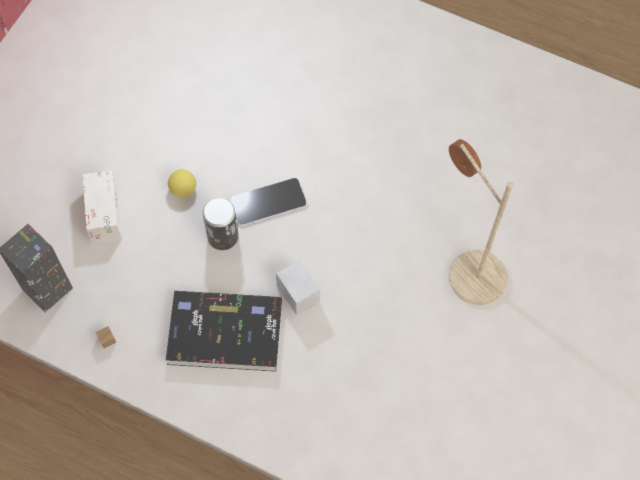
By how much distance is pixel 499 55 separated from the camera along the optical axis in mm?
2553

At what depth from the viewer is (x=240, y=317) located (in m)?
2.25

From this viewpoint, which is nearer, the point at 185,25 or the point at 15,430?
the point at 185,25

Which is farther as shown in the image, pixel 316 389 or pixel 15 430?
pixel 15 430

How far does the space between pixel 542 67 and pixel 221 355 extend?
3.248 ft

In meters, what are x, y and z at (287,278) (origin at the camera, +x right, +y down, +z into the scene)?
(-0.065, 0.077, 2.240)

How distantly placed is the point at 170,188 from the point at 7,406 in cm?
104.1

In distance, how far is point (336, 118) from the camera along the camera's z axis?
8.133 feet

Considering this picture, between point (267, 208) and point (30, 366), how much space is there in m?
1.08

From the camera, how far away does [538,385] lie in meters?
2.22

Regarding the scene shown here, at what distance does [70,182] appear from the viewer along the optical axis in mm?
2407

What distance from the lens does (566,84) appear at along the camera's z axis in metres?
2.52

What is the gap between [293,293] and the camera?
7.306 ft

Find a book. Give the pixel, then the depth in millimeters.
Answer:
(224, 331), 2235 millimeters

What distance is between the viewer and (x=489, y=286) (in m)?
2.30

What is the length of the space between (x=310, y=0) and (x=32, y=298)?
0.94m

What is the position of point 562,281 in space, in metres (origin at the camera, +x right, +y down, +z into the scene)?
(0.502, 0.086, 2.318)

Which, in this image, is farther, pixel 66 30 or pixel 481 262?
pixel 66 30

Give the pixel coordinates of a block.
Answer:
(298, 287)
